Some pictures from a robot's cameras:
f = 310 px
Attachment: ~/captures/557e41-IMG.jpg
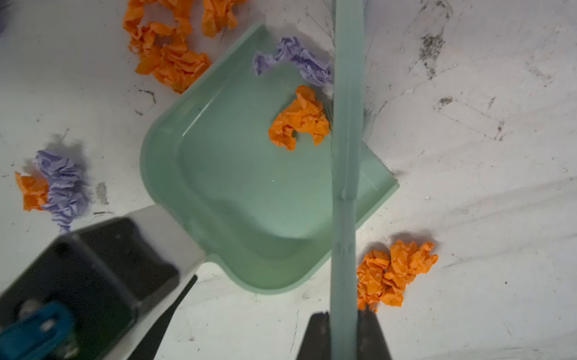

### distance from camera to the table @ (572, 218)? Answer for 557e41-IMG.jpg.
200 mm.

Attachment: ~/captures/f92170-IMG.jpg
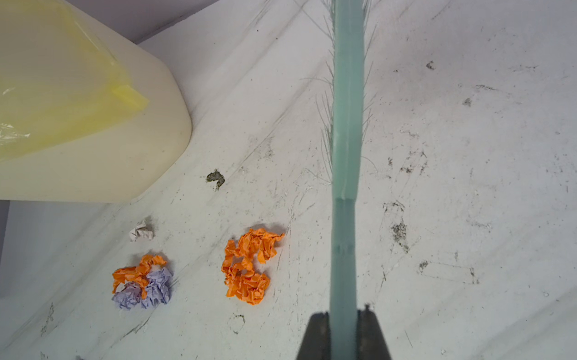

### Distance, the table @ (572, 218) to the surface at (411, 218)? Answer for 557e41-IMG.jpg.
119 mm.

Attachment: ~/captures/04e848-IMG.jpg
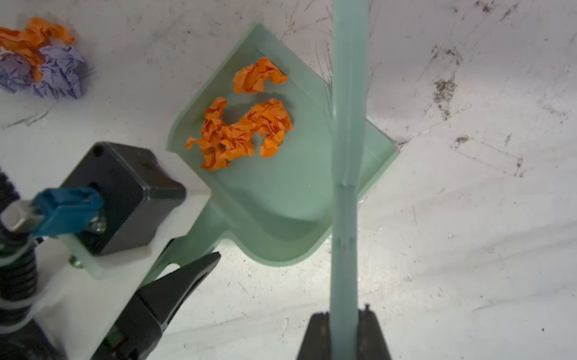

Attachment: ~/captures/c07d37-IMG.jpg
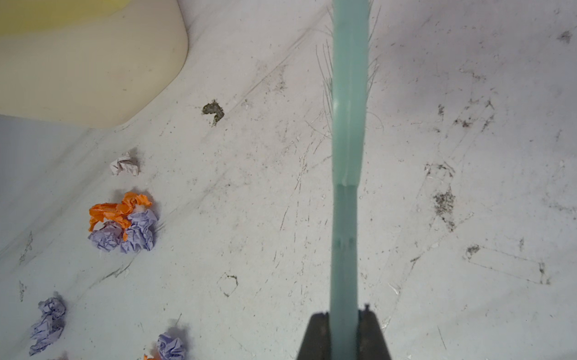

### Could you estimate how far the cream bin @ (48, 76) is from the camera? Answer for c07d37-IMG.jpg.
316 mm.

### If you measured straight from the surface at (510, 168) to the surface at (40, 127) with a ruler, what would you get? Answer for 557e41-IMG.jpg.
364 mm.

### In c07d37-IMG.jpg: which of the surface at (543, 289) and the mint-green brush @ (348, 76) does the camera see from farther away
The surface at (543, 289).

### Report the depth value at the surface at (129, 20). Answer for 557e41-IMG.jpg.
217 mm.

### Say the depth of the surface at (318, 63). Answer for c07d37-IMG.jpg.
287 mm.

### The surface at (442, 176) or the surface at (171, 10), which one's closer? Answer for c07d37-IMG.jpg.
The surface at (442, 176).

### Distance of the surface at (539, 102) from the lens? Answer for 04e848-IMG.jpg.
185 mm.

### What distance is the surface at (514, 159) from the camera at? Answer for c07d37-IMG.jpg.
195 mm.

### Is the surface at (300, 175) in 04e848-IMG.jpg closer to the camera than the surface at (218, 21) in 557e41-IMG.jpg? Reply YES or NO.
NO.

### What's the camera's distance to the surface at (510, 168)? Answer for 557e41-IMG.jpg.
200 mm.

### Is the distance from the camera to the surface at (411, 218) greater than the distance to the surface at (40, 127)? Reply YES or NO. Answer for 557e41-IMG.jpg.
NO.

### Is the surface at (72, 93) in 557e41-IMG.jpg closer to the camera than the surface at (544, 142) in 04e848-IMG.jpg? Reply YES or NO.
NO.

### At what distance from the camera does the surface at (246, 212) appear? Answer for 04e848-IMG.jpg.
272 mm.

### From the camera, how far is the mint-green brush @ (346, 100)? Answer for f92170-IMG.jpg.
96 mm.

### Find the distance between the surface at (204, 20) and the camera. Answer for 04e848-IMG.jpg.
257 mm.

